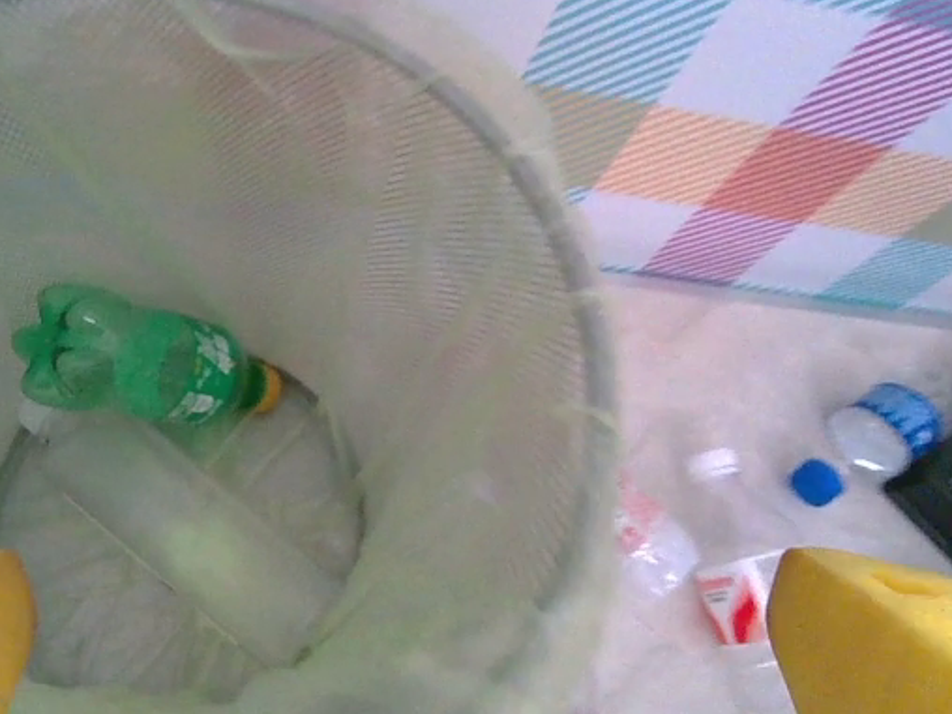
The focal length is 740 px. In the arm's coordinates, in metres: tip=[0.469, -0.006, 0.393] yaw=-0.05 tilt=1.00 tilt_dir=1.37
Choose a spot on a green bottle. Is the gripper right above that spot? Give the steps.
Green bottle: pixel (152, 371)
Spot straight below the gripper: (241, 705)
Error right in the image: about -0.065 m
Error up in the image: about 0.149 m
Image right, in the arm's axes = (cos(yaw), sin(yaw)) = (cos(-0.05), sin(-0.05)) = (0.999, -0.050)
Image up, in the arm's axes = (-sin(yaw), cos(yaw)) = (0.050, 0.999)
Move = error right * image right + error up * image up = -0.065 * (0.999, -0.050) + 0.149 * (0.050, 0.999) = (-0.057, 0.152) m
Target = tip + move = (0.469, -0.006) + (-0.057, 0.152) = (0.412, 0.146) m
Length of the move = sqrt((-0.057)^2 + 0.152^2) = 0.162 m
Lined up (within 0.02 m)? 0.162 >= 0.02, so no
